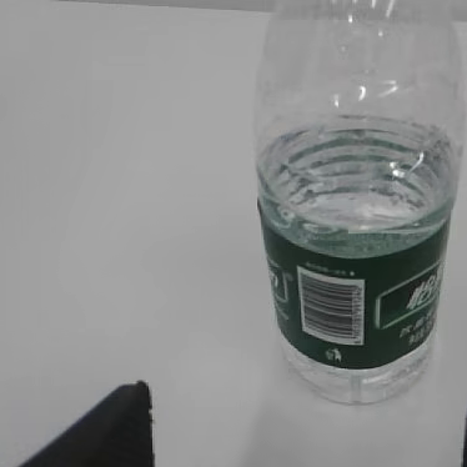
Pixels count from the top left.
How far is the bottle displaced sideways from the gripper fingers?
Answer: I'd say 16 millimetres to the right.
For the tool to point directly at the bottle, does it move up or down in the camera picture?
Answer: Move up in the image.
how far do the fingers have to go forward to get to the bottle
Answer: The bottle is 58 millimetres ahead.
